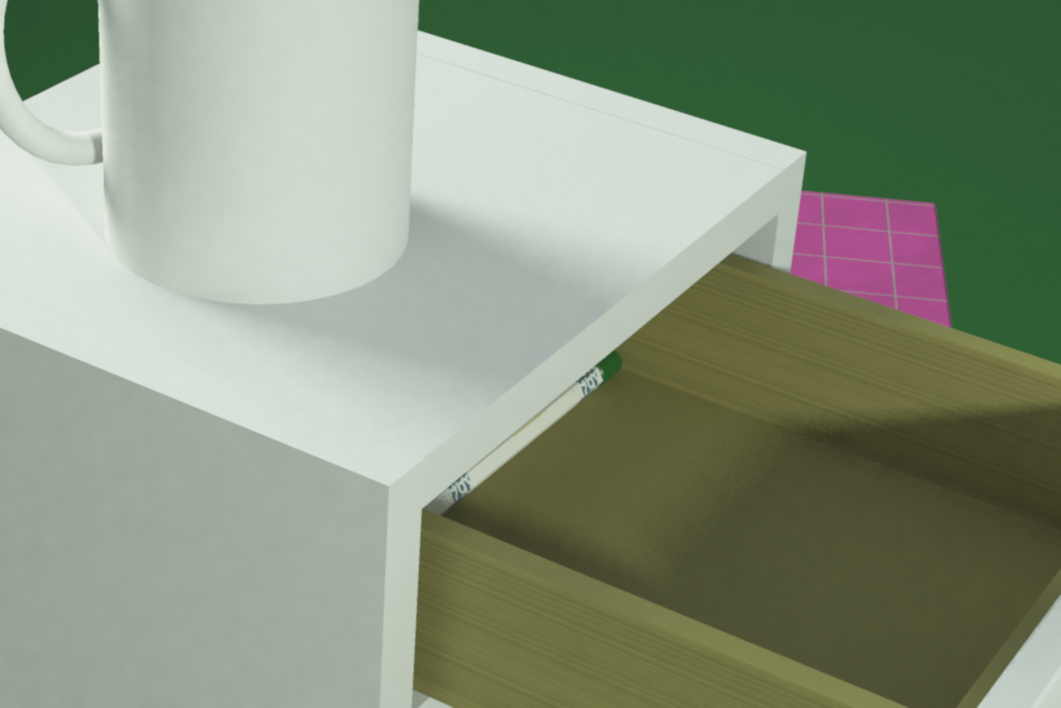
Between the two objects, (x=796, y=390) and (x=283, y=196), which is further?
(x=796, y=390)

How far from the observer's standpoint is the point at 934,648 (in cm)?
70.7

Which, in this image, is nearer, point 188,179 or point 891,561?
point 188,179

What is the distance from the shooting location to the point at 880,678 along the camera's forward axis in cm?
69.3

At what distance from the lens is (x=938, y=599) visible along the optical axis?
72.7 centimetres

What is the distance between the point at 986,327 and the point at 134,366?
102.90 inches

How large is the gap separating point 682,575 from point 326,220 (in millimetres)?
153

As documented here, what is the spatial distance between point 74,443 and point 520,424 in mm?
123

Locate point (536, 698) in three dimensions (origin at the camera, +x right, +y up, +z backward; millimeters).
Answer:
(2, -92, -656)

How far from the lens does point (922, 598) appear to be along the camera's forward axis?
0.73 m

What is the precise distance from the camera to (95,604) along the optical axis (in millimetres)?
697

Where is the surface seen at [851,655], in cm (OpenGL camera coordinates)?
(9.2, -8.6, -70.2)

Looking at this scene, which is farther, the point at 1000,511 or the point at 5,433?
the point at 1000,511

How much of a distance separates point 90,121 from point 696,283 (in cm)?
20.2

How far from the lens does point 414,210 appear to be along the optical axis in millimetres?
743

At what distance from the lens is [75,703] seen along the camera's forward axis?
2.367 ft

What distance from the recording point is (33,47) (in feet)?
12.22

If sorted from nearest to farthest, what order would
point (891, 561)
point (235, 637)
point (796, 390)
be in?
1. point (235, 637)
2. point (891, 561)
3. point (796, 390)

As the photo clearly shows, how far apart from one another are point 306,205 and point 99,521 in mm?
105

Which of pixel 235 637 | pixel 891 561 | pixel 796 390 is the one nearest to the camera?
pixel 235 637

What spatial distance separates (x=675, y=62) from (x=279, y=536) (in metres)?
3.24

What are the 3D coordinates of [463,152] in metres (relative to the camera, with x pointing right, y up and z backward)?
(-0.021, 0.064, -0.780)

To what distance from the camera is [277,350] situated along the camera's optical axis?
2.193 feet
